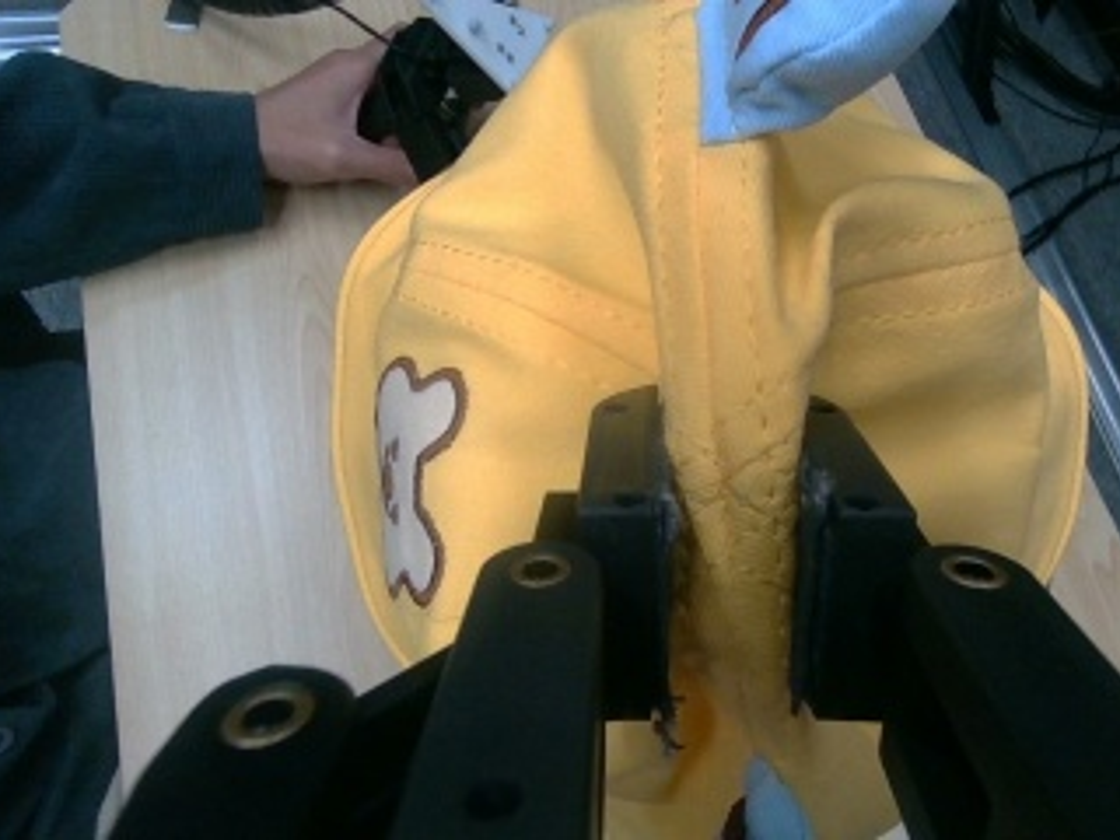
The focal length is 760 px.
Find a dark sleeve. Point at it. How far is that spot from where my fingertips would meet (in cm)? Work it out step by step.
Where the fingertips would meet: at (696, 463), depth ≈ 11.2 cm
Dark sleeve: at (71, 166), depth ≈ 40.9 cm
Forward = object depth - fingertip depth = 40.9 - 11.2 = 29.7 cm
Right of the fingertips ≈ -31.4 cm
Down from the fingertips ≈ -14.4 cm
Total distance = √(forward² + right² + down²) = √(29.7² + (-31.4)² + (-14.4)²) = 45.6 cm
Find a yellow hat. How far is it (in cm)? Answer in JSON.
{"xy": [764, 271], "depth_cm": 8.5}
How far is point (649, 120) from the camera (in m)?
0.087
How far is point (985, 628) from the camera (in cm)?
6.4
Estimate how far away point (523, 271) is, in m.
0.123
